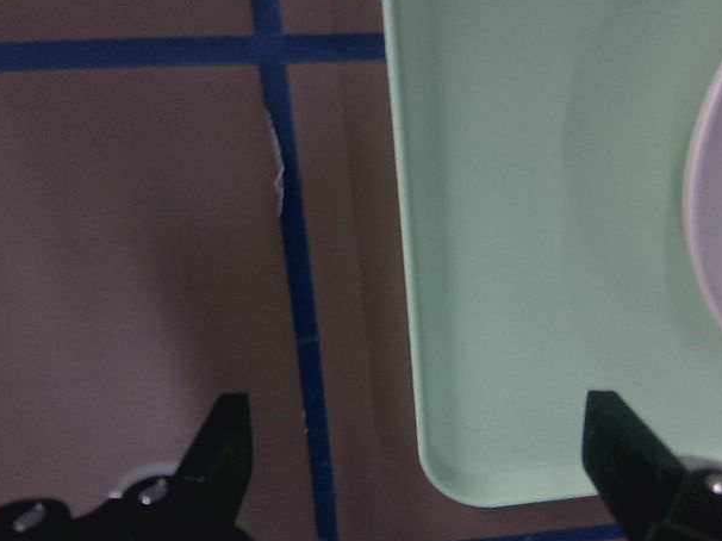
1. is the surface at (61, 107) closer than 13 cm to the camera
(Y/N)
N
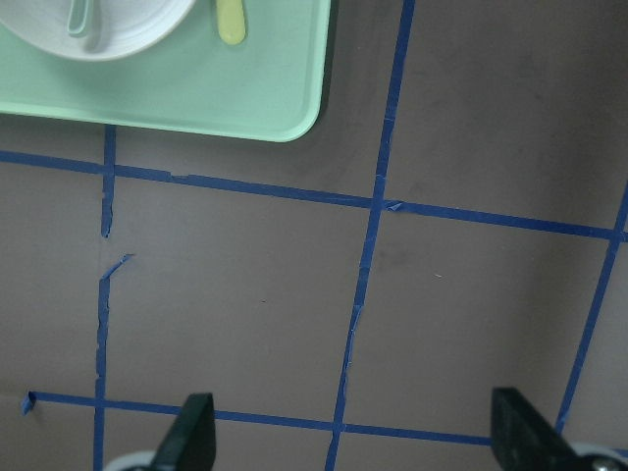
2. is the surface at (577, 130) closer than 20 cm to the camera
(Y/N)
N
